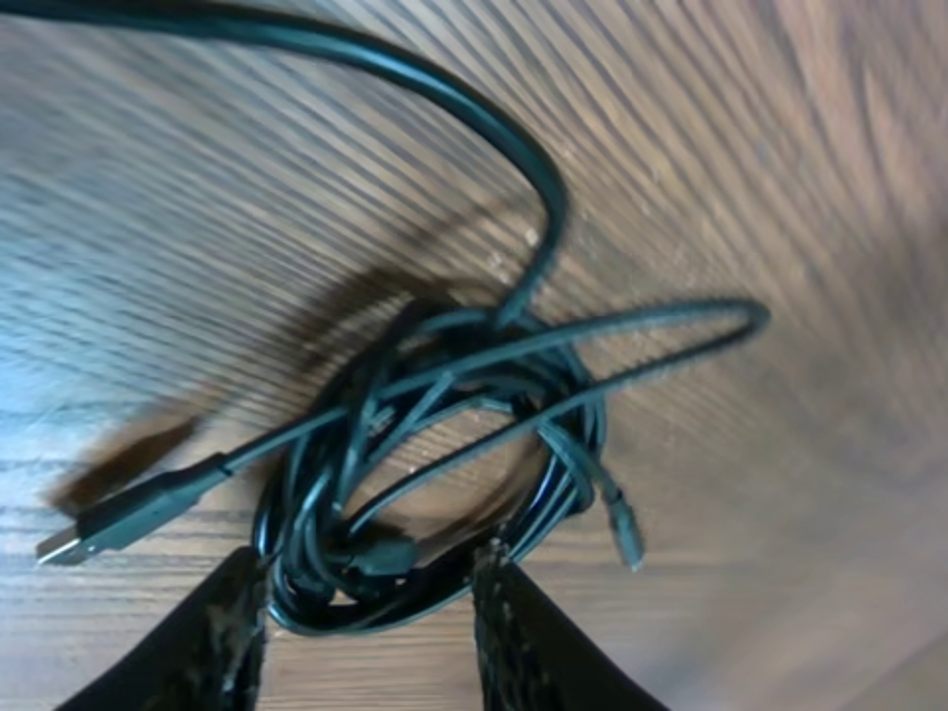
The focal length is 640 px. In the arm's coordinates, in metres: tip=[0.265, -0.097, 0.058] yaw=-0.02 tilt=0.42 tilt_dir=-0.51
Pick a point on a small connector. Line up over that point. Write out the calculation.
Small connector: pixel (117, 522)
Where the gripper would land: (264, 327)
Error right in the picture ≈ -0.042 m
Error up in the picture ≈ -0.042 m
Picture right, in the arm's axes = (cos(yaw), sin(yaw)) = (cos(-0.02), sin(-0.02)) = (1.000, -0.020)
Picture up, in the arm's axes = (-sin(yaw), cos(yaw)) = (0.020, 1.000)
Move = error right × picture right + error up × picture up = -0.042 × (1.000, -0.020) + (-0.042) × (0.020, 1.000) = (-0.043, -0.041) m
New position = tip + move = (0.265, -0.097) + (-0.043, -0.041) = (0.222, -0.138) m
Length of the move = √((-0.043)² + (-0.041)²) = 0.059 m
Lined up before moving (within 0.02 m)? 0.059 ≥ 0.02, so no
